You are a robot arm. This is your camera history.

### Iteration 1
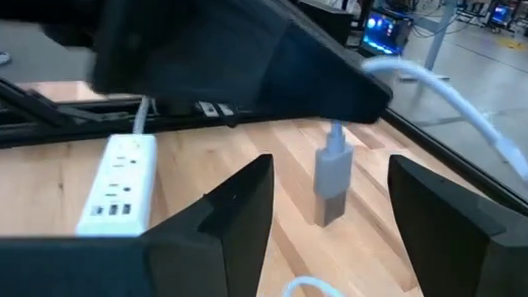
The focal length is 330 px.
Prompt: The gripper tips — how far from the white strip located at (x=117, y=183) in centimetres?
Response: I'd put it at 27.1cm.


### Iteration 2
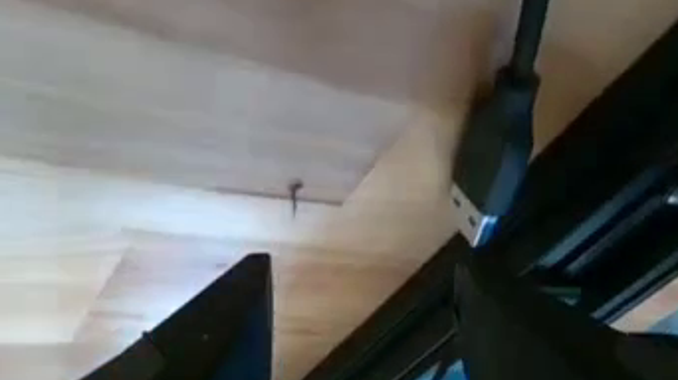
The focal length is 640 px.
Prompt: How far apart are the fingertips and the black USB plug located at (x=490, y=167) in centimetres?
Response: Something like 4.5cm.

